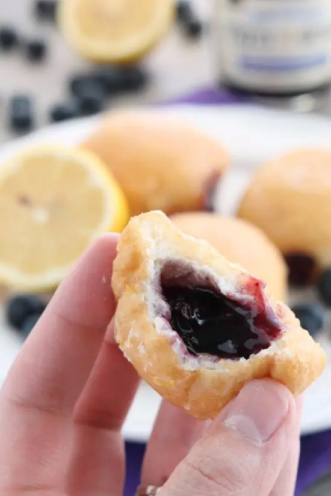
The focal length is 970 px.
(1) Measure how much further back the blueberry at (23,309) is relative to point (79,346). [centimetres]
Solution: 9.4 centimeters
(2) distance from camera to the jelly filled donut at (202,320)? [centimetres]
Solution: 23.4 centimeters
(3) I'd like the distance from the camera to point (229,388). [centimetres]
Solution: 22.4 centimeters
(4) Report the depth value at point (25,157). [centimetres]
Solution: 38.4 centimeters
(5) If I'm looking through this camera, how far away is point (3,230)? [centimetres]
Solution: 37.2 centimeters
